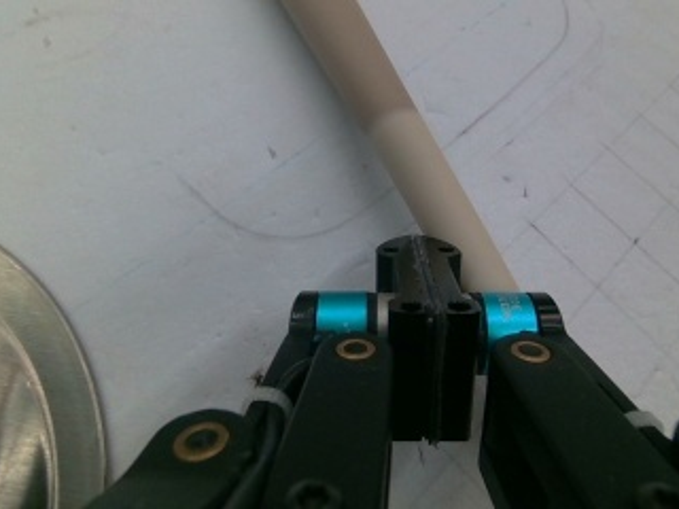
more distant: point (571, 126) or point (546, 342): point (571, 126)
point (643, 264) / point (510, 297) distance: 0.07 m
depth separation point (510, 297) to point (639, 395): 0.03 m
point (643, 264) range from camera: 0.12 m
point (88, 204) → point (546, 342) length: 0.11 m
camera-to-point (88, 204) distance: 0.12 m
